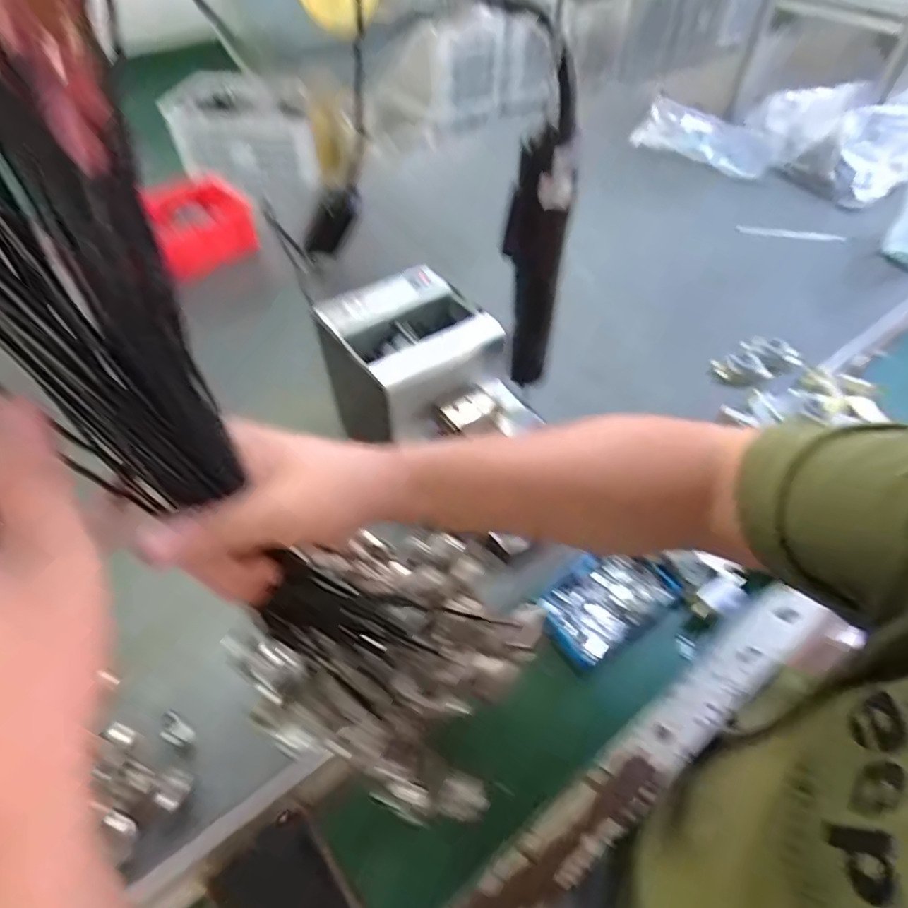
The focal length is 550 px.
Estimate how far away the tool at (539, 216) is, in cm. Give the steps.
Opposite edges: (567, 51), (511, 381)
True span across the view ≈ 23.8 cm
Span in the image = √((567 − 511)² + (381 − 51)²) = 335 px
Distance from the camera = focal length × true span ÷ span in the image = 550 × 23.8 ÷ 335 = 39.1 cm
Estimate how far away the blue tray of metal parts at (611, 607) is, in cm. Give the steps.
Opposite edges: (556, 650), (665, 564)
True span across the view ≈ 12.2 cm
Span in the image = √((665 − 556)² + (650 − 564)²) = 139 px
Distance from the camera = focal length × true span ÷ span in the image = 550 × 12.2 ÷ 139 = 48.3 cm
